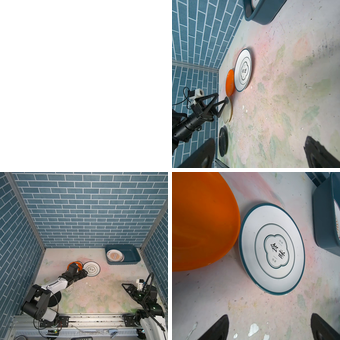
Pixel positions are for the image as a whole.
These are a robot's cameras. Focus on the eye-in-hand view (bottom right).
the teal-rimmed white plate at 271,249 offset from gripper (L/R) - 0.8 centimetres right
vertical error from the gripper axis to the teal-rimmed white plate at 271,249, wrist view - 2.1 centimetres up
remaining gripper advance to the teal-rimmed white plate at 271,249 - 13.9 centimetres
